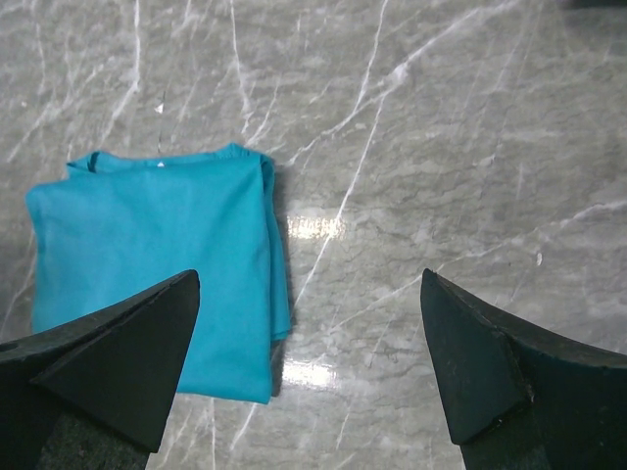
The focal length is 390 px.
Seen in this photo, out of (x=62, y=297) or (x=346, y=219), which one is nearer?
(x=346, y=219)

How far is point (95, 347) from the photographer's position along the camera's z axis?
3.25 inches

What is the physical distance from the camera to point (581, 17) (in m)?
0.294

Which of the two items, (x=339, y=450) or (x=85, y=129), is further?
(x=85, y=129)

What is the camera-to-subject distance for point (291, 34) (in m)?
0.353

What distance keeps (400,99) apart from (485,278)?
161mm

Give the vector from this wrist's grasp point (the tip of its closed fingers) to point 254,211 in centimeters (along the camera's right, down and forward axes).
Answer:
(-4.9, -3.6, 16.3)

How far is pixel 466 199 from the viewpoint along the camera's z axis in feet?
0.994

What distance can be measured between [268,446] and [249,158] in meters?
0.243

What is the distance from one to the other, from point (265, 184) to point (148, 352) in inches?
8.79

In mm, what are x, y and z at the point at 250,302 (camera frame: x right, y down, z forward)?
(-57, 55, 308)

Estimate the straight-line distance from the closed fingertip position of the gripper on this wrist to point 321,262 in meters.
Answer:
0.177

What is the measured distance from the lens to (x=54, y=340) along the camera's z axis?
82mm

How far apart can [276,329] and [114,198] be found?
0.194 meters

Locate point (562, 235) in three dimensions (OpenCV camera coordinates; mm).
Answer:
(180, 2, 284)

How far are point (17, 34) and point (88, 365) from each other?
0.530 m

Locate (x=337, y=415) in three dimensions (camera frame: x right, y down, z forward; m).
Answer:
(0.013, 0.148, 0.311)

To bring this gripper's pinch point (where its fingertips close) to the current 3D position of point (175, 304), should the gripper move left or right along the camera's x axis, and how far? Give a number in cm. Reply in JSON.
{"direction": "left", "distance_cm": 4.3}

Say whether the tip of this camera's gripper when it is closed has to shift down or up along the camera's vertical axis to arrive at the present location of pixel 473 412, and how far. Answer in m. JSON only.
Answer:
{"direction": "down", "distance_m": 0.027}

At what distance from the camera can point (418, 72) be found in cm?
32.1

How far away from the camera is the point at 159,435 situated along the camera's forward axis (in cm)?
11.5

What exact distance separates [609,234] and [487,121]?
12.2 centimetres

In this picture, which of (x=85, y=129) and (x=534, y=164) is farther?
(x=85, y=129)

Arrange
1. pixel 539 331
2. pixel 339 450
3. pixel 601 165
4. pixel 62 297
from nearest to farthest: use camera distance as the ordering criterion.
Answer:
pixel 539 331
pixel 601 165
pixel 339 450
pixel 62 297

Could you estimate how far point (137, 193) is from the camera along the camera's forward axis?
347 mm

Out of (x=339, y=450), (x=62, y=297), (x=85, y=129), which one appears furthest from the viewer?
(x=85, y=129)

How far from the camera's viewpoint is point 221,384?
0.310 metres
